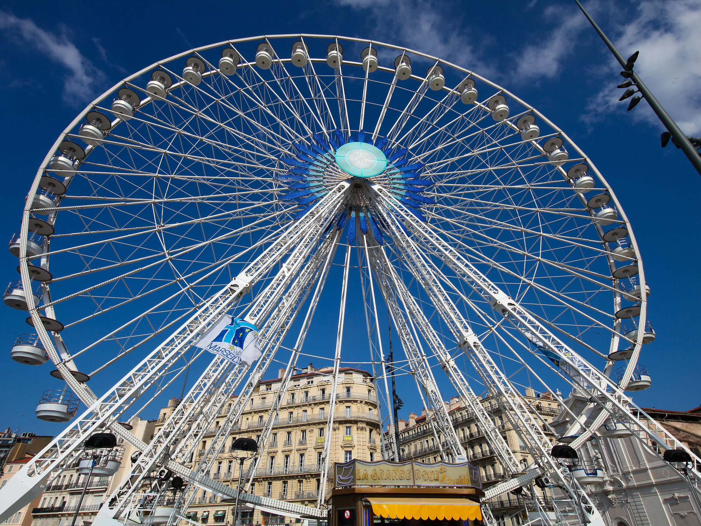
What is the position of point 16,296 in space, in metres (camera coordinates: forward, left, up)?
(15.16, 12.15, -1.20)

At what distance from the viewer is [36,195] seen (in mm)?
15994

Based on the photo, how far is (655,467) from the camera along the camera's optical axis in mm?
24115

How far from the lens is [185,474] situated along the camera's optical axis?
15.7 metres

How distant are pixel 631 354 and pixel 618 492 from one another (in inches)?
594

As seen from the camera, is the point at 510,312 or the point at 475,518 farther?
the point at 510,312

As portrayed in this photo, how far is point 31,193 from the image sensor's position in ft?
51.9

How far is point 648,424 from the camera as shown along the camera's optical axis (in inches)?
1061

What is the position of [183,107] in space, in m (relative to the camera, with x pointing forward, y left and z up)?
(19.20, 7.65, 7.14)

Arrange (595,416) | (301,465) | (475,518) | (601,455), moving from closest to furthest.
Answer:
1. (475,518)
2. (595,416)
3. (601,455)
4. (301,465)

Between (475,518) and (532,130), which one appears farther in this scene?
(532,130)

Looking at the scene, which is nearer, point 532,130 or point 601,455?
point 532,130

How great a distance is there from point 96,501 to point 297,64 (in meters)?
49.9

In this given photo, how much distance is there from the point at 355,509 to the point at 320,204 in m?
13.0

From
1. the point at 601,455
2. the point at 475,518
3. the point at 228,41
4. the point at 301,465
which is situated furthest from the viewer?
the point at 301,465

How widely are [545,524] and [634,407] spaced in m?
5.47

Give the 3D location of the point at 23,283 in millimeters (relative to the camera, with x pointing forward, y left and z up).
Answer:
(14741, 11569, -735)

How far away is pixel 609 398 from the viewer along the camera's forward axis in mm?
14771

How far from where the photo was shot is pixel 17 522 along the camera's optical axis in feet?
151

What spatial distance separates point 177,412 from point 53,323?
5498mm

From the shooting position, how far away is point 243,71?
21.6 meters

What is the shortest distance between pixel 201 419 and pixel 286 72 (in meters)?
17.0

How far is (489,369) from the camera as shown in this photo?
56.8ft
